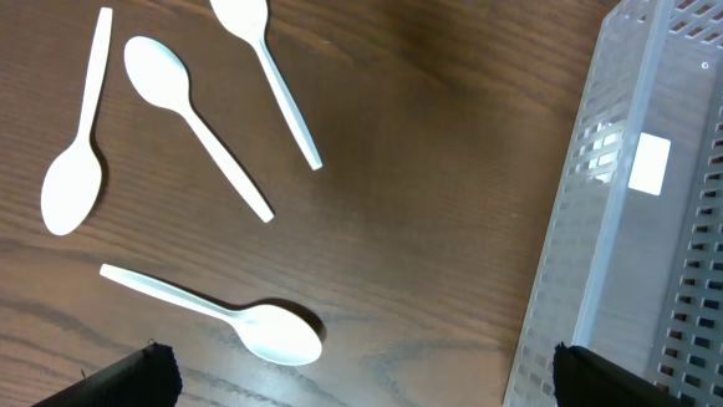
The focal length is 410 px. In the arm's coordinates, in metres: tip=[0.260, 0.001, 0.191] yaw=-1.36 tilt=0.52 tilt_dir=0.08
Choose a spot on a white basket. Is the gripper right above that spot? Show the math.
White basket: pixel (645, 296)
Where the gripper would land: (339, 286)
Error right in the picture ~ 0.235 m
Error up in the picture ~ -0.007 m
Picture right, in the arm's axes = (cos(yaw), sin(yaw)) = (cos(-1.36), sin(-1.36)) = (0.209, -0.978)
Picture up, in the arm's axes = (-sin(yaw), cos(yaw)) = (0.978, 0.209)
Move = error right * picture right + error up * picture up = 0.235 * (0.209, -0.978) + (-0.007) * (0.978, 0.209) = (0.042, -0.231) m
Goal = tip + move = (0.260, 0.001) + (0.042, -0.231) = (0.302, -0.230) m
Distance to move = sqrt(0.042**2 + (-0.231)**2) = 0.235 m
Lined up (within 0.02 m)? 0.235 >= 0.02, so no
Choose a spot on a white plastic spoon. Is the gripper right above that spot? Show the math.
White plastic spoon: pixel (247, 23)
Where the gripper would land: (339, 286)
Error right in the picture ~ -0.071 m
Error up in the picture ~ 0.191 m
Picture right, in the arm's axes = (cos(yaw), sin(yaw)) = (cos(-1.36), sin(-1.36)) = (0.209, -0.978)
Picture up, in the arm's axes = (-sin(yaw), cos(yaw)) = (0.978, 0.209)
Move = error right * picture right + error up * picture up = -0.071 * (0.209, -0.978) + 0.191 * (0.978, 0.209) = (0.172, 0.109) m
Goal = tip + move = (0.260, 0.001) + (0.172, 0.109) = (0.432, 0.110) m
Distance to move = sqrt(0.172**2 + 0.109**2) = 0.204 m
Lined up (within 0.02 m)? 0.204 >= 0.02, so no
